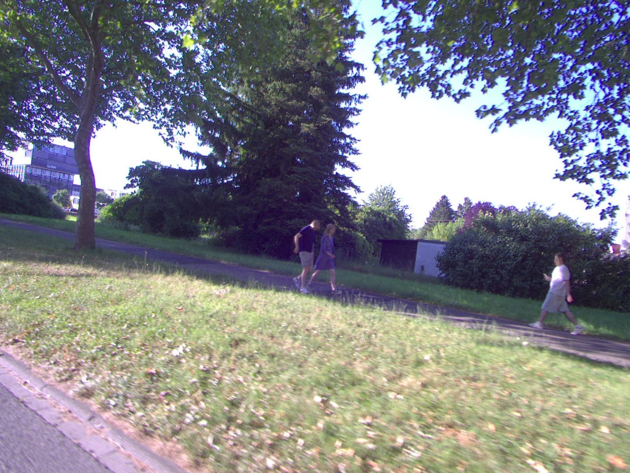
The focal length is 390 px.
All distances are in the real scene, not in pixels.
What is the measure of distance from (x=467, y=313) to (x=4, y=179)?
6567cm

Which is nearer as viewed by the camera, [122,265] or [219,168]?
[122,265]

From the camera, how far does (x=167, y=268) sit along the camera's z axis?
11010mm

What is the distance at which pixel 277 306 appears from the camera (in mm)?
7310

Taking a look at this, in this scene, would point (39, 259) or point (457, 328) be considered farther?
point (39, 259)

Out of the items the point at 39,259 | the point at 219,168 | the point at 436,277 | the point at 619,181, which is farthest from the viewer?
the point at 219,168

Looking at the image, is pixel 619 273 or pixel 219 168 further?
pixel 219 168

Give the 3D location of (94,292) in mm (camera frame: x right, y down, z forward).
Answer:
(-3628, 896, 6643)

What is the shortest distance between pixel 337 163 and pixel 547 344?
19442 mm

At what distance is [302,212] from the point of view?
972 inches

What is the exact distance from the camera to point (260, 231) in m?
24.5

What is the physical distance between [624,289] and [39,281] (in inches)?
842

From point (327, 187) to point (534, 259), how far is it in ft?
41.3

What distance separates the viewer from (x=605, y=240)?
18.7 metres

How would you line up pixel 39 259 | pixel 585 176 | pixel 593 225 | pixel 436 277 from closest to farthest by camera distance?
pixel 585 176, pixel 39 259, pixel 593 225, pixel 436 277

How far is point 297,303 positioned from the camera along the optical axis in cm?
780

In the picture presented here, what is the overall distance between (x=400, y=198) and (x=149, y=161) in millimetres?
30356

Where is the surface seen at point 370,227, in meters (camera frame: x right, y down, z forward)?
(6.32, -0.99, 43.68)

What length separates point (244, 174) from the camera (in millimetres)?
28026

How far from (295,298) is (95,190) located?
313 inches

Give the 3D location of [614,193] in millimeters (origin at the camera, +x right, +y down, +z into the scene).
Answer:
(6506, -909, 8083)

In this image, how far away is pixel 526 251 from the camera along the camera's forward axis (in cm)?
1779

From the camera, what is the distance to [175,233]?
37.1 metres
